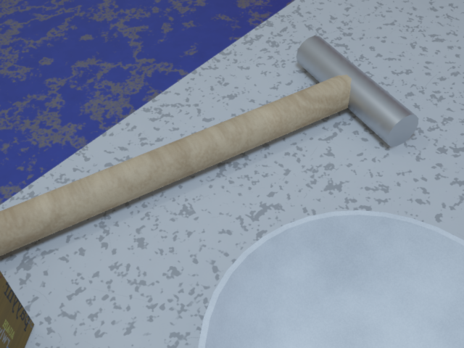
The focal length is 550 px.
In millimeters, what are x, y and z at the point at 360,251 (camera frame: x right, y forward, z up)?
(69, 298, -42)

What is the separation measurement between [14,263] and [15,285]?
0.02 m

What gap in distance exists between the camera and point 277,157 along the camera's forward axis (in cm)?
38.1

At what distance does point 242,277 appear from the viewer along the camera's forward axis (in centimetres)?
27.6

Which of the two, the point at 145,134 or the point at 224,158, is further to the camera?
the point at 145,134

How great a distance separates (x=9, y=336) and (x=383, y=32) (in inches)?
14.77

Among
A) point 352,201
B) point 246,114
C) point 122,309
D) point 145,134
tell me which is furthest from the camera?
point 145,134

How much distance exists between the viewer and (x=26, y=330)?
11.52 inches

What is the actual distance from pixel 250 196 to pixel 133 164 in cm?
7.7

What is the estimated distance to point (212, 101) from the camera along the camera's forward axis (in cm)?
42.4

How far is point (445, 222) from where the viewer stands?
0.34 m

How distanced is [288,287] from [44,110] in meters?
1.44

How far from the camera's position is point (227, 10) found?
191.8 centimetres

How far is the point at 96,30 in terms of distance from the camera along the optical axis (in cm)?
186.5

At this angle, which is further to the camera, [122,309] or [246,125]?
[246,125]

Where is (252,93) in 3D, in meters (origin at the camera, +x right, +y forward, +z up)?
(0.016, 0.429, 0.063)

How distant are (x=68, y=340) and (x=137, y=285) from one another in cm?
4.7

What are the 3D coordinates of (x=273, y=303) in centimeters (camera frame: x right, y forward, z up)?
(2.2, 28.7, -6.7)

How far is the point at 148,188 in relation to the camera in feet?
1.15

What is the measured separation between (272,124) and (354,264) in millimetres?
118

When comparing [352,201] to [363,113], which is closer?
[352,201]

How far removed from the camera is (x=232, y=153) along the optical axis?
1.207 ft

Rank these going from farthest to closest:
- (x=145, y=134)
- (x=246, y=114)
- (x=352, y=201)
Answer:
1. (x=145, y=134)
2. (x=246, y=114)
3. (x=352, y=201)
